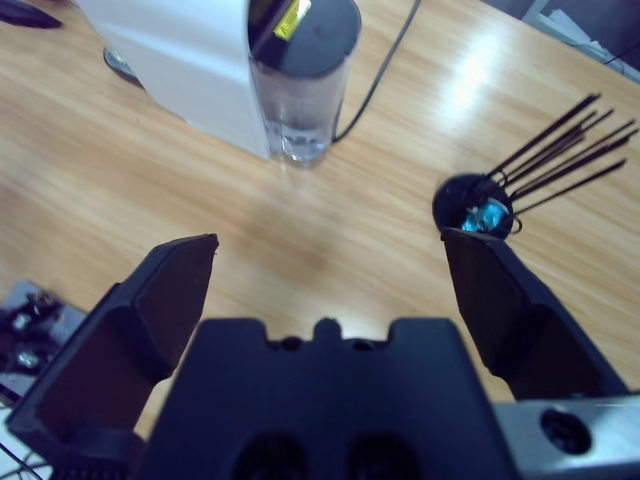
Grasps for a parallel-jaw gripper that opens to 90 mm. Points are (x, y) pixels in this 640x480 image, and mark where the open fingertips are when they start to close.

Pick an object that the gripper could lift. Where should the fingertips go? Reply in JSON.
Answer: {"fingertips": [[551, 125], [575, 159]]}

